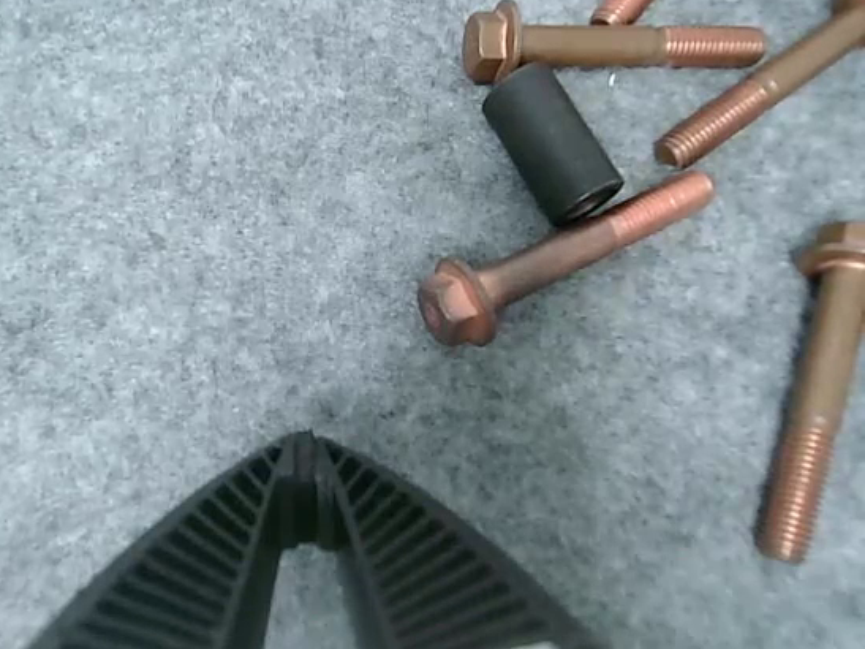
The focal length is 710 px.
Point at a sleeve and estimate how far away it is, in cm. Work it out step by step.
Location: (554, 138)
Opposite edges: (506, 78), (592, 211)
Apparent span = √((592 - 506)² + (211 - 78)²) = 158 px
Physical span ≈ 3.6 cm
Distance from the camera = focal length × physical span / apparent span = 710 × 3.6 / 158 = 16.2 cm
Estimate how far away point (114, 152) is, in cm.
17.2
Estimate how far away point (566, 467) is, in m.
0.155
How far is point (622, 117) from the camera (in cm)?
17.8
